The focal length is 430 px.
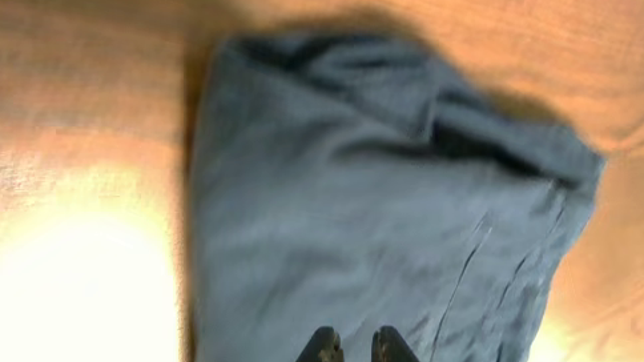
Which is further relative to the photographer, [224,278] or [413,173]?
[413,173]

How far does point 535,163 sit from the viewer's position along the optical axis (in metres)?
0.27

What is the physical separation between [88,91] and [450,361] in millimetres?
248

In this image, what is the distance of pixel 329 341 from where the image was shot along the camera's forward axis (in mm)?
84

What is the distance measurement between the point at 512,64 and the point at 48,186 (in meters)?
0.24

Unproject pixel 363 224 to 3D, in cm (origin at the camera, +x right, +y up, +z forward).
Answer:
(2.0, -2.0, 20.1)

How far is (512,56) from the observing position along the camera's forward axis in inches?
9.75

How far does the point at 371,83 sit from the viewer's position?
0.627 ft

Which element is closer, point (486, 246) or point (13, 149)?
point (13, 149)

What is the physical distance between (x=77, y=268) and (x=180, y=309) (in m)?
0.04

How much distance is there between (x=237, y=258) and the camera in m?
0.17

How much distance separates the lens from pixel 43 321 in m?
0.15

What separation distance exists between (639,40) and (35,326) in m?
0.42

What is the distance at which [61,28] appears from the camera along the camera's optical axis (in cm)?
13.7

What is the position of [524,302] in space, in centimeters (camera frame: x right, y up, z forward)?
(14.8, -8.9, 30.1)

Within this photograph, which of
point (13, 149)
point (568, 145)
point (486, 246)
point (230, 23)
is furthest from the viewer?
point (568, 145)

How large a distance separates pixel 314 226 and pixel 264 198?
2.7 centimetres

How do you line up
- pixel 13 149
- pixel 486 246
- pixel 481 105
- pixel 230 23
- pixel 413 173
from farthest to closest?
1. pixel 486 246
2. pixel 481 105
3. pixel 413 173
4. pixel 230 23
5. pixel 13 149

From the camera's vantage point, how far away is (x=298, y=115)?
0.17 metres

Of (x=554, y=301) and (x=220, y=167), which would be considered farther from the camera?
(x=554, y=301)

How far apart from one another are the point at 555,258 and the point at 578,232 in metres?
0.03

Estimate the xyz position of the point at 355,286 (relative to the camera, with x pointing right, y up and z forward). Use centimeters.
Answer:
(1.7, -5.1, 20.7)

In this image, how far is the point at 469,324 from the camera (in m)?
0.27
